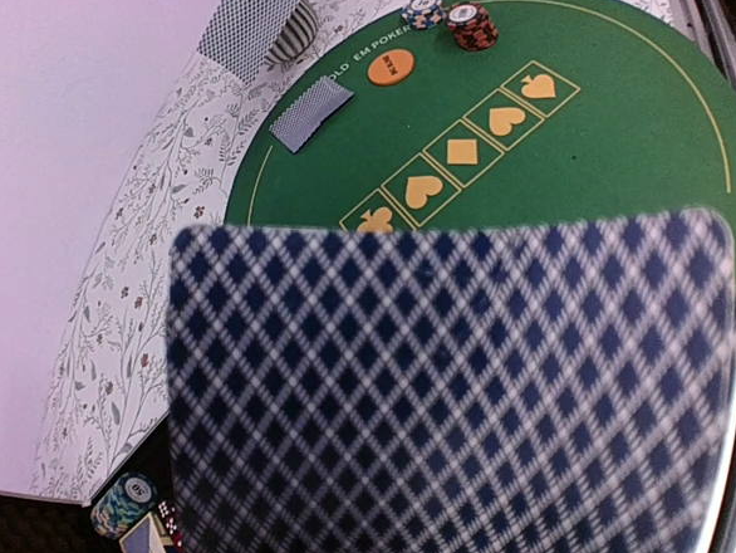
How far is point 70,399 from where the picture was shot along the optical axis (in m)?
0.45

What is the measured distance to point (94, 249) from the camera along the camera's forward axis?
0.54 metres

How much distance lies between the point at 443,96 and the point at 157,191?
0.38 metres

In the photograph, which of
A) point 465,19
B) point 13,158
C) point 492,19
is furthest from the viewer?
point 13,158

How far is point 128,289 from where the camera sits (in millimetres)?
462

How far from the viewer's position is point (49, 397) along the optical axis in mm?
482

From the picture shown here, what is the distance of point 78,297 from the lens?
52.0cm

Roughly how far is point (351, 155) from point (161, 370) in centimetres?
28.0

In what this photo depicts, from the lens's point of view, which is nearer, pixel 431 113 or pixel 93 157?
pixel 431 113

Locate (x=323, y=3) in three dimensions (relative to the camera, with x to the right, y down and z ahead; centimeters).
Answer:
(-6.4, -37.9, 51.0)

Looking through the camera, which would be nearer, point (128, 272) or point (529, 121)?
point (529, 121)

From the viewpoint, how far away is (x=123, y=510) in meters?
0.30

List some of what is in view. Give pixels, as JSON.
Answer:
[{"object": "blurred card", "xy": [455, 402]}]

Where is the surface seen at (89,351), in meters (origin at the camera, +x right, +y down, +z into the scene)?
(-0.356, 0.096, 0.463)

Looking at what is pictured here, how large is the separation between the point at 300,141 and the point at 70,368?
0.43 metres

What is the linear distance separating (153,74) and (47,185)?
0.25 meters

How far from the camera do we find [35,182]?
1.488ft

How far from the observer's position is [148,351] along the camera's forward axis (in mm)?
407
